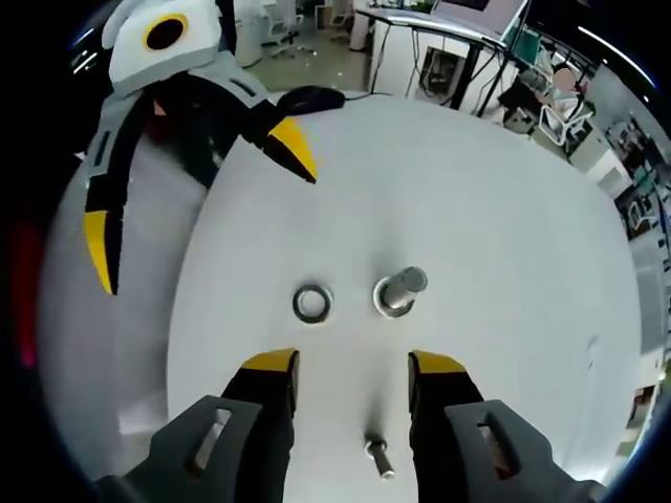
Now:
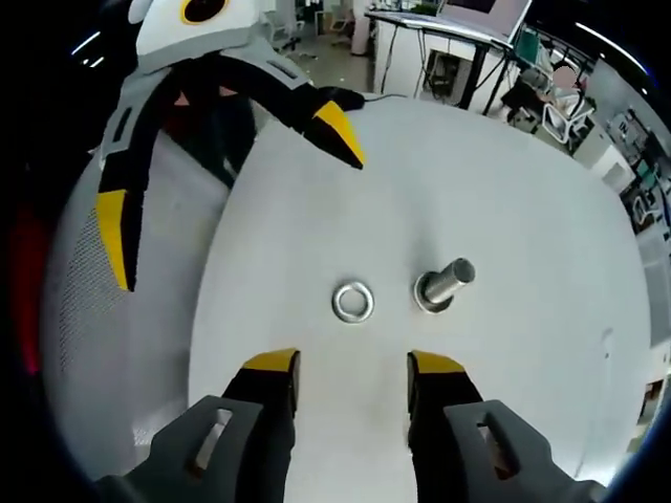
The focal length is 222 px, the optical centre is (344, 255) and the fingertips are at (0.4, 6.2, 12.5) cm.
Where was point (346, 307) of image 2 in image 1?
[307, 309]
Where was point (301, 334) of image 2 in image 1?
[265, 334]
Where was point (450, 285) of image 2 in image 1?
[401, 293]
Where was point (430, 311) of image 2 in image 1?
[390, 316]
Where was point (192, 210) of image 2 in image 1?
[171, 210]
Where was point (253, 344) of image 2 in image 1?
[222, 342]
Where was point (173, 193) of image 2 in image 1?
[154, 195]
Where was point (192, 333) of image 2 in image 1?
[170, 329]
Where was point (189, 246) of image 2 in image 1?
[168, 244]
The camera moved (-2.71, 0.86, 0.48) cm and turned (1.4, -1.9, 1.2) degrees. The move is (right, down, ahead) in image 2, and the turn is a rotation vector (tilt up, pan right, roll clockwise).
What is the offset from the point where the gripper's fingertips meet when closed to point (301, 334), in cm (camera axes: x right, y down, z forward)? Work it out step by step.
In image 1: (265, 334)
Lens distortion: too large to triangulate
Depth by eye ≈ 17.6 cm
Right of the camera ≈ -3.6 cm
Down from the camera ≈ 6.6 cm
Offset = (right, down, depth) − fingertips = (-3.6, 6.6, 17.6) − (0.4, 6.2, 12.5) = (-4.0, 0.4, 5.1) cm
Between the fingers? no
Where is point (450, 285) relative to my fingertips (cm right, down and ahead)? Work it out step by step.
In image 1: (401, 293)
Lens distortion: too large to triangulate
Depth by eye ≈ 13.9 cm
Right of the camera ≈ 7.2 cm
Down from the camera ≈ 2.0 cm
Offset = (right, down, depth) − fingertips = (7.2, 2.0, 13.9) − (0.4, 6.2, 12.5) = (6.8, -4.2, 1.4) cm
Between the fingers? no
